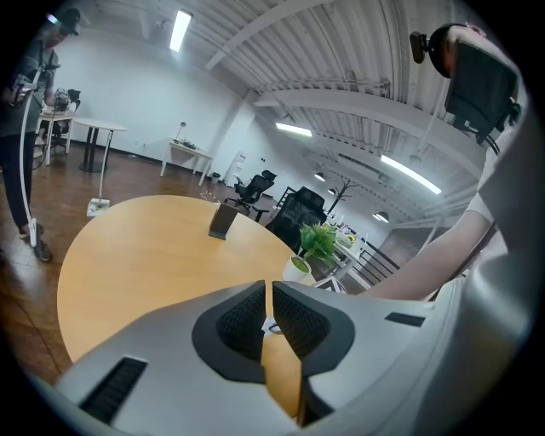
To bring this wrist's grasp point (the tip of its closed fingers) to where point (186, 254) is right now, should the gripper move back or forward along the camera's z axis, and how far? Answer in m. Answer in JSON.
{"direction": "forward", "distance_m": 0.281}

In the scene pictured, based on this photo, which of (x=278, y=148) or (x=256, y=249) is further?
(x=278, y=148)

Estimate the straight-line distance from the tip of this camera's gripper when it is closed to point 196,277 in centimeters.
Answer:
35.9

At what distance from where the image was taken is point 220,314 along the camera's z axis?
0.224ft

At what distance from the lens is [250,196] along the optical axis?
2.677 metres

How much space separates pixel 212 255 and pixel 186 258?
10.1 cm

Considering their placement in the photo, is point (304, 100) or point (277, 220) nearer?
point (277, 220)

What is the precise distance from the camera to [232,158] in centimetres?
382.4

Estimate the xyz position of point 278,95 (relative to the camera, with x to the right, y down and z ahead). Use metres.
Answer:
(0.219, -2.827, 2.417)

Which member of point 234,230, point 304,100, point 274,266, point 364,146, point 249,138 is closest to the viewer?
point 274,266

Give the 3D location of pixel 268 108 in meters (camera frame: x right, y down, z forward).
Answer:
(-0.034, -3.534, 3.586)

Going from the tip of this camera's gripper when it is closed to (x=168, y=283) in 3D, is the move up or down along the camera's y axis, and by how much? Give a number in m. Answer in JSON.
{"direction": "down", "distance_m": 0.136}

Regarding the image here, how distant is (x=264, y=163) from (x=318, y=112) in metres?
2.804

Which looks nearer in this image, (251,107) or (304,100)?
(304,100)

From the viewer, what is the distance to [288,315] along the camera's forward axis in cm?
8.0

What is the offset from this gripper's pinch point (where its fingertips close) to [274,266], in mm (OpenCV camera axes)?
(16, 198, 487)

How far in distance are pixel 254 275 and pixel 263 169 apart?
16.756 ft

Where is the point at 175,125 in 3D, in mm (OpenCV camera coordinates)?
(-2339, -2217, 2401)

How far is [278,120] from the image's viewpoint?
4065 mm

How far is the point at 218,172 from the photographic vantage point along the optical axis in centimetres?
379.5

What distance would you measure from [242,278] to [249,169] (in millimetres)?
4746

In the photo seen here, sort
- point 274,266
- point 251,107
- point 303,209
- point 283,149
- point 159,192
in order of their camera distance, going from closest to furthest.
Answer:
1. point 274,266
2. point 303,209
3. point 159,192
4. point 251,107
5. point 283,149

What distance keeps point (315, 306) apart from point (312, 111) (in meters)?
3.908

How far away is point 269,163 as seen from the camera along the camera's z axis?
515.2cm

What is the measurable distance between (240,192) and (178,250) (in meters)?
2.395

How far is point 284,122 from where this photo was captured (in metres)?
4.000

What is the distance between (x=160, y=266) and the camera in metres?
0.297
